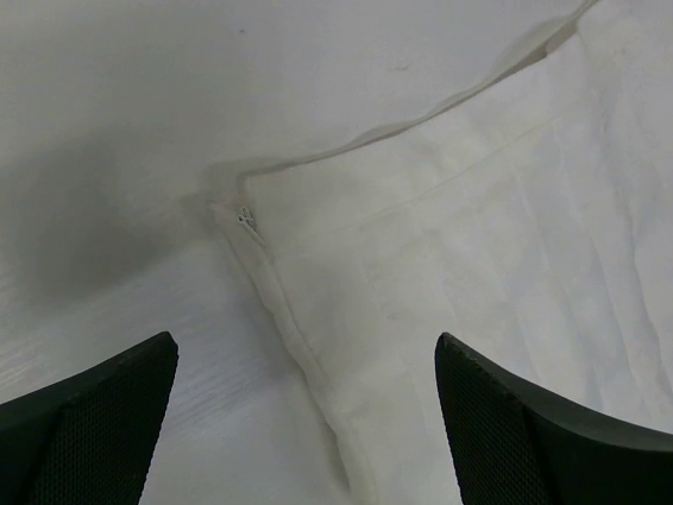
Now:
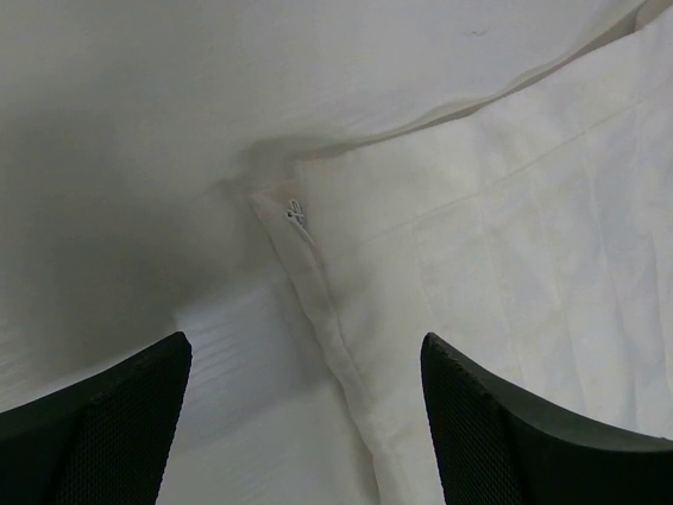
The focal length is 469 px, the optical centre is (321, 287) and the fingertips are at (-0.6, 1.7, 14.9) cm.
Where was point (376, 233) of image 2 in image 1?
[320, 234]
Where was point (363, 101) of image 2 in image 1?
[302, 128]
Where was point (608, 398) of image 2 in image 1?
[567, 387]
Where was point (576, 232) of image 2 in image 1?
[513, 232]
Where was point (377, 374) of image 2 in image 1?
[331, 358]
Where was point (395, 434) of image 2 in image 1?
[349, 411]
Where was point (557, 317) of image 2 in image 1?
[504, 310]
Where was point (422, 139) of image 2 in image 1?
[357, 156]
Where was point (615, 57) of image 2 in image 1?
[526, 81]
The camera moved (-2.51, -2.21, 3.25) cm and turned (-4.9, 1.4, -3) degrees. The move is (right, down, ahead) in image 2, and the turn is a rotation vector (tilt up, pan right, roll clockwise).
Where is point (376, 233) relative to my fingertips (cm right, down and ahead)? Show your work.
In image 1: (320, 234)
Lens distortion: small
Corrected for the turn = (320, 234) rotated by (4.9, -1.4, 3) degrees = (312, 193)
Parallax in x = 312 - 376 = -64 px
Pixels from centre = 312 - 321 = -9 px
Depth = (focal length · move right - pixels from centre · move ahead) / parallax = (469 · (-2.51) - (-9) · 3.25) / (-64) = (-1177.19 - (-29.25)) / (-64) = -1147.94 / (-64) = 17.9 cm
Right of the camera = (x - centre x) · depth / focal length = (376 - 321) · 17.9 / 469 = 2.1 cm
Down from the camera = (y - centre y) · depth / focal length = (233 - 287) · 17.9 / 469 = -2.1 cm
From the fingertips = (right, down, depth) - fingertips = (2.1, -2.1, 17.9) - (-0.6, 1.7, 14.9) = (2.7, -3.8, 3.0) cm
Would closing now pinch that exact spot? no
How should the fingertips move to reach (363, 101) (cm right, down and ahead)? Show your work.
In image 1: (302, 128)
Lens distortion: small
Corrected for the turn = (302, 128) rotated by (4.9, -1.4, 3) degrees = (299, 81)
Parallax in x = 299 - 363 = -64 px
Pixels from centre = 299 - 321 = -22 px
Depth = (focal length · move right - pixels from centre · move ahead) / parallax = (469 · (-2.51) - (-22) · 3.25) / (-64) = (-1177.19 - (-71.5)) / (-64) = -1105.69 / (-64) = 17.3 cm
Right of the camera = (x - centre x) · depth / focal length = (363 - 321) · 17.3 / 469 = 1.5 cm
Down from the camera = (y - centre y) · depth / focal length = (101 - 287) · 17.3 / 469 = -6.9 cm
From the fingertips = (right, down, depth) - fingertips = (1.5, -6.9, 17.3) - (-0.6, 1.7, 14.9) = (2.1, -8.6, 2.4) cm
Would closing now pinch that exact spot? no
